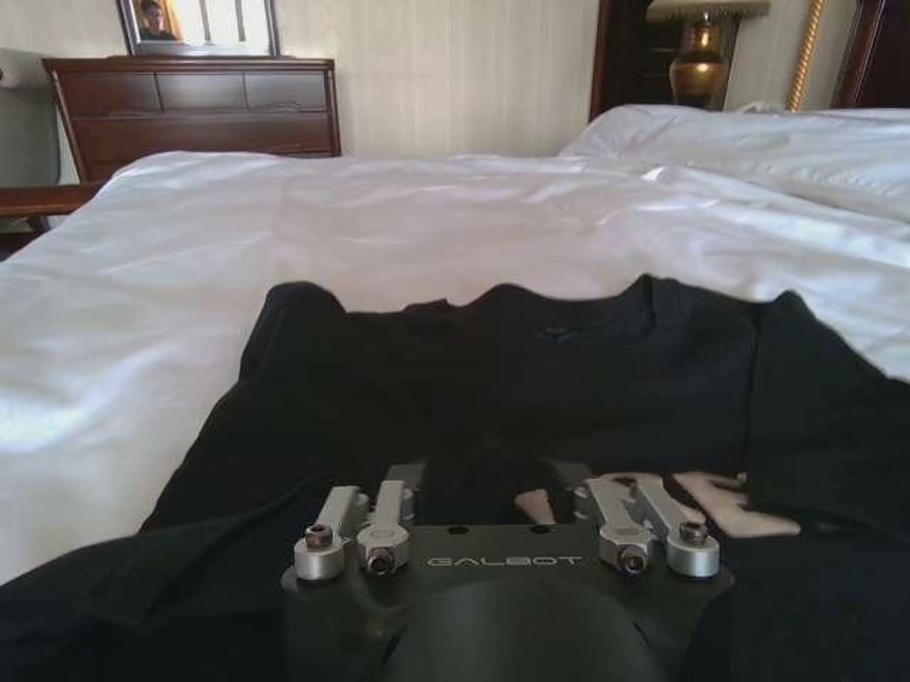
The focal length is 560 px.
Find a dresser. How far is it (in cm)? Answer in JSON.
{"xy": [201, 107], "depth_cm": 246.7}
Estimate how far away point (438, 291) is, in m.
0.466
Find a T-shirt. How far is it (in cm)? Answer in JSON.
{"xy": [569, 385], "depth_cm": 32.7}
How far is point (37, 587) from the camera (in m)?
0.181
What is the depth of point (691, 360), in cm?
36.5
